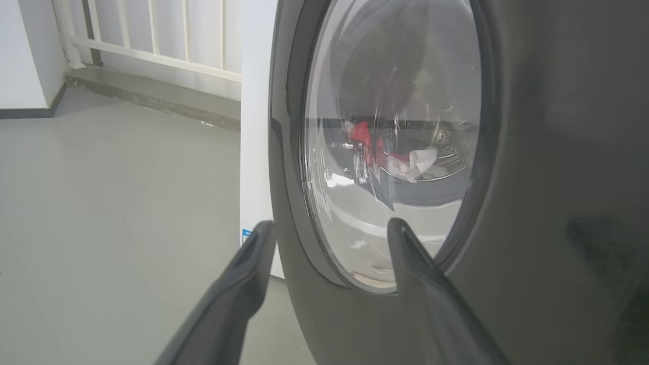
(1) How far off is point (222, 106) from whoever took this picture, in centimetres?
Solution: ~127.7 centimetres
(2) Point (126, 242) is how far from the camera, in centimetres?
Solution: ~70.1 centimetres
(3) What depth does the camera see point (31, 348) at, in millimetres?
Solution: ~457 millimetres
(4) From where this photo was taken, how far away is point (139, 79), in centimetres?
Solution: ~134.8 centimetres
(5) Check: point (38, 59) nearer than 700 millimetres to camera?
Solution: No
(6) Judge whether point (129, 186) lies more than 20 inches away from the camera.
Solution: Yes
